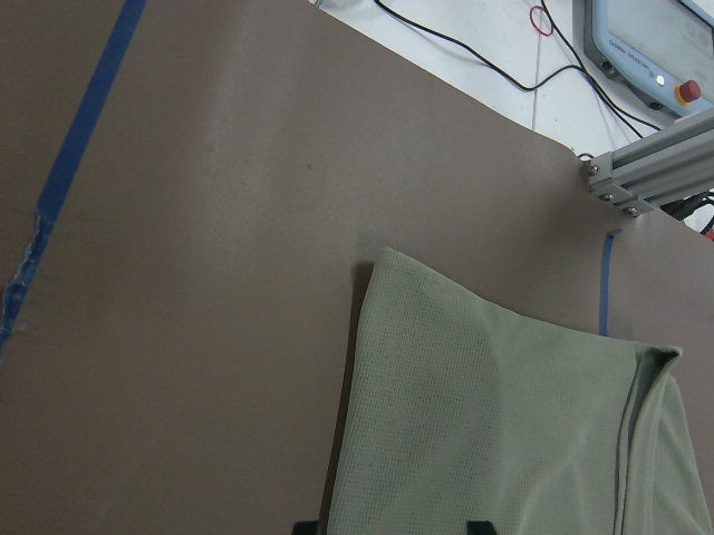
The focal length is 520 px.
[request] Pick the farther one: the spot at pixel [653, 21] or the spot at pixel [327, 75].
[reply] The spot at pixel [653, 21].
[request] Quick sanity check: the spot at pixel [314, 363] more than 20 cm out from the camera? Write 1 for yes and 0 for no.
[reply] 1
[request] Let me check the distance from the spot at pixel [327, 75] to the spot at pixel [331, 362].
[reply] ~18.9 cm.
